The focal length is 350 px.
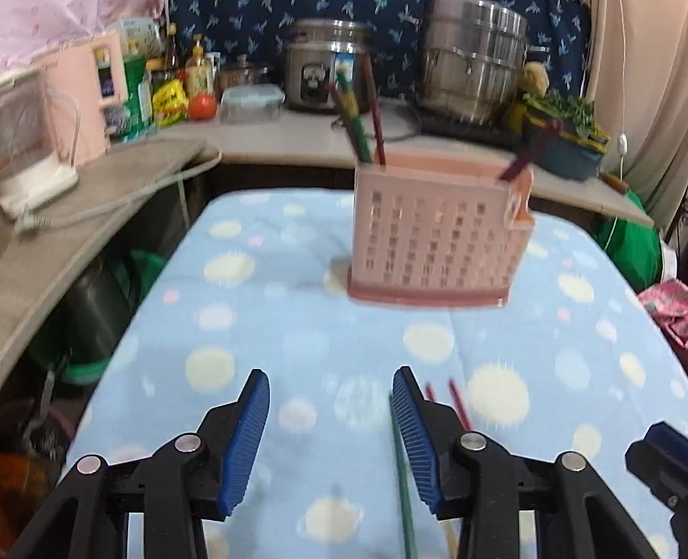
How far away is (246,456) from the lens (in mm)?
85

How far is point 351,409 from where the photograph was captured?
0.266 m

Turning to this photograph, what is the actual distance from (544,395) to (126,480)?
329mm

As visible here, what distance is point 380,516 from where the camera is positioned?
199mm

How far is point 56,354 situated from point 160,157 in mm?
381

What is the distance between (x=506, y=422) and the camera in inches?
10.11

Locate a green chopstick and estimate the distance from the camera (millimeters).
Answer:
(407, 534), 187 millimeters

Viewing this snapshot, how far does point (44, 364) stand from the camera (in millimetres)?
408

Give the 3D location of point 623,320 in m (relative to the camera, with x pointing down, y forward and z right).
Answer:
(0.053, 0.360, 0.382)

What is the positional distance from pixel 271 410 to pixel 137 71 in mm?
752

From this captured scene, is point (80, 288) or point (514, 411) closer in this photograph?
point (514, 411)

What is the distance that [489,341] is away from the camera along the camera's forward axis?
0.328m

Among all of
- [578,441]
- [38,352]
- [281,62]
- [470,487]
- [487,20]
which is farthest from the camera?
[281,62]

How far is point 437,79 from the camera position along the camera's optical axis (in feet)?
2.340

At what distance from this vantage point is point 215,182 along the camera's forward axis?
2.287 feet

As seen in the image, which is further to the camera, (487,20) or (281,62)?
(281,62)

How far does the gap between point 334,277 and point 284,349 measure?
11.6cm

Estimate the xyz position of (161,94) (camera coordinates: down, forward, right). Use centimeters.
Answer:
(-51.5, 76.9, -49.9)
